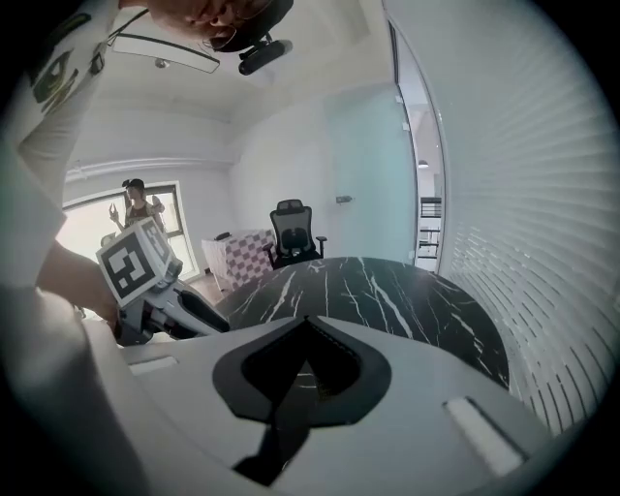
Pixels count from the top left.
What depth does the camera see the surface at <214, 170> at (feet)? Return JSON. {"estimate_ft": 7.8}
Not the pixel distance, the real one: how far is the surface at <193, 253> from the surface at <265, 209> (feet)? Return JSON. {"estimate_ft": 5.2}
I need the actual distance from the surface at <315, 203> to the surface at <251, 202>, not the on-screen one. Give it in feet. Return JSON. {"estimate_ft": 4.2}
